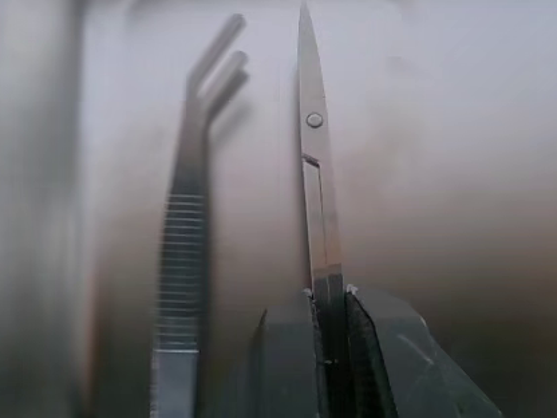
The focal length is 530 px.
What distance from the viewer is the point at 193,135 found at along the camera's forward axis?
0.407 ft

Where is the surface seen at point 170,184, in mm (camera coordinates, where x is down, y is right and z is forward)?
(-5, -24, 118)

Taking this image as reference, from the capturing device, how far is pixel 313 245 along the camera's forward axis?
4.17 inches

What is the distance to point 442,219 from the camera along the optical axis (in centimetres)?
12.2

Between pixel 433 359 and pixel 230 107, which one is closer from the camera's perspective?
pixel 433 359

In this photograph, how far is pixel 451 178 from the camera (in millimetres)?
125

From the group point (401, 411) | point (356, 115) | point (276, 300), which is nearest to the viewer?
point (401, 411)

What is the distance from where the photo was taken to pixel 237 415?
61 millimetres

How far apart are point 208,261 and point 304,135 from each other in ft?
0.12

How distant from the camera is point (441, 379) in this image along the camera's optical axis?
0.217ft

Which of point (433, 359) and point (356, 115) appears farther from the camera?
point (356, 115)

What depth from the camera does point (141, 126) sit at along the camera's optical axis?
126mm

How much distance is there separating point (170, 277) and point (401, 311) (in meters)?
0.05

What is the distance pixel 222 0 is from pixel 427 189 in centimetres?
7.5

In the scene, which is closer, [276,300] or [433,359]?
[433,359]

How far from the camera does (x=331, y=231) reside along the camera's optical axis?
108 millimetres

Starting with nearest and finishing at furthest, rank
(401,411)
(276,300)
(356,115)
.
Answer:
1. (401,411)
2. (276,300)
3. (356,115)

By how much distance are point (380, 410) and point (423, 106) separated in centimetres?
8.2

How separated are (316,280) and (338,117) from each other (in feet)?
0.14

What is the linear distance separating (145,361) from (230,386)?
40 mm

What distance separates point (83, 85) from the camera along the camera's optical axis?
0.13 meters

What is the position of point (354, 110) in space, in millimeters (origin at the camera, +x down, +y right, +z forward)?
(-23, 18, 123)

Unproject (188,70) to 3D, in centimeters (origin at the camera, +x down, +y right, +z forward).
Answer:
(-3.4, -2.2, 13.3)
